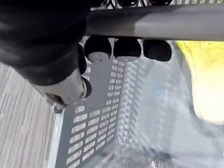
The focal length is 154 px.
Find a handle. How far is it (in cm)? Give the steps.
Location: (181, 21)
Edge pixels: (174, 39), (175, 5)
Span in pixels = sqrt((175 - 174)**2 + (39 - 5)**2) = 34 px
Physical span ~ 1.7 cm
Distance from the camera = focal length * physical span / span in pixels = 154 * 1.7 / 34 = 7.7 cm
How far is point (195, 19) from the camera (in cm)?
7.3
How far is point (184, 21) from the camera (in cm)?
7.5
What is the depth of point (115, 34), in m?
0.10
